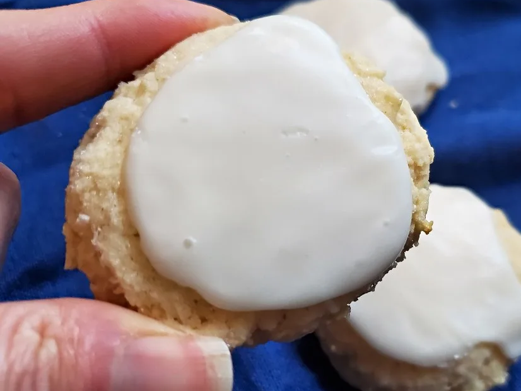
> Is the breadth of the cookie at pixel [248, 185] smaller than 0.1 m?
yes
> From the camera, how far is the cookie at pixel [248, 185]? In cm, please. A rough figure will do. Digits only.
14
